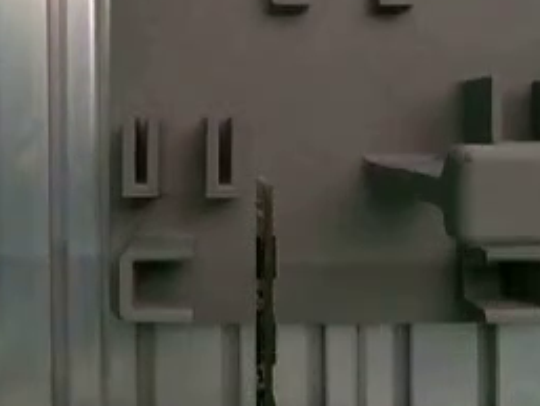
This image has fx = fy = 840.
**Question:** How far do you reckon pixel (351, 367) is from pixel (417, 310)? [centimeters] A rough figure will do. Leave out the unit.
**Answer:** 4

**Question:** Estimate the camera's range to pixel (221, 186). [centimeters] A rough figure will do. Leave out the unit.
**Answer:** 36

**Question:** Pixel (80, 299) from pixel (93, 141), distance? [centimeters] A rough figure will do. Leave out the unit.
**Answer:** 7

